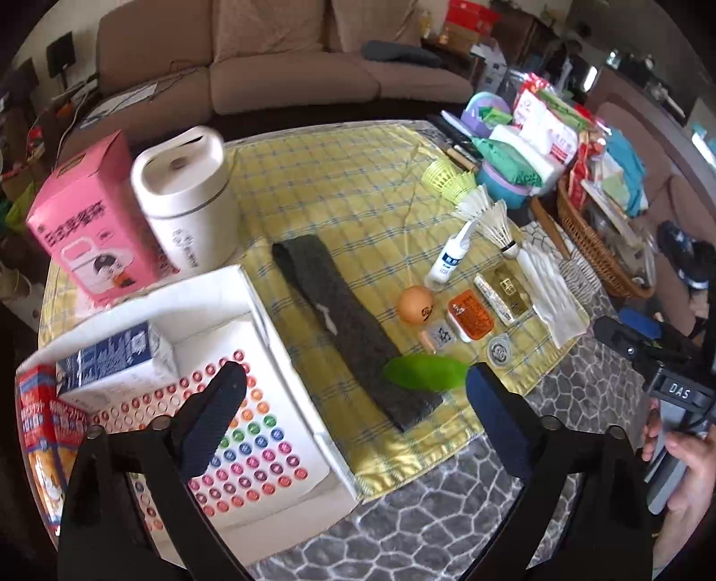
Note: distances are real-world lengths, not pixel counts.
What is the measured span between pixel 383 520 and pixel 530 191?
21.68 inches

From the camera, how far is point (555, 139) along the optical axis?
42.9cm

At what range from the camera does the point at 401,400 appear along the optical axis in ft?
0.741

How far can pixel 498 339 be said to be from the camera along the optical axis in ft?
0.860

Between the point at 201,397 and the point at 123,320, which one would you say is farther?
the point at 123,320

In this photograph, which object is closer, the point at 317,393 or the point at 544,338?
the point at 317,393

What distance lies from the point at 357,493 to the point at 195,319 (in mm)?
194

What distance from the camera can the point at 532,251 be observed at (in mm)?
373

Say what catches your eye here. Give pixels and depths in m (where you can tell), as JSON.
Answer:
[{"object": "white jug", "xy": [188, 196], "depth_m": 0.186}, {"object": "pink carton", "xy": [89, 219]}, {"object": "yellow checked cloth", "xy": [339, 187], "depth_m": 0.383}, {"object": "biscuit tin", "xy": [36, 429]}, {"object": "white box", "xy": [250, 308]}, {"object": "blue-and-white carton", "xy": [112, 361]}]

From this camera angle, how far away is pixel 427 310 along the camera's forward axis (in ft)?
0.848

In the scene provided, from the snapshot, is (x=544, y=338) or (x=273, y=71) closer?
(x=544, y=338)

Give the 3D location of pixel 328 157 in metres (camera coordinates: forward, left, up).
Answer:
(0.422, 0.046, 0.216)

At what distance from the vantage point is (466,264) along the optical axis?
0.342 m

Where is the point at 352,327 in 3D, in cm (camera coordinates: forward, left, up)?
(26.2, 0.3, -3.8)

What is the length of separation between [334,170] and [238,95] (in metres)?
0.636

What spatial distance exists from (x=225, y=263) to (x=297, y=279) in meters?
0.092

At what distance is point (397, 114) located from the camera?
1029mm

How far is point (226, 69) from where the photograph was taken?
0.723 metres
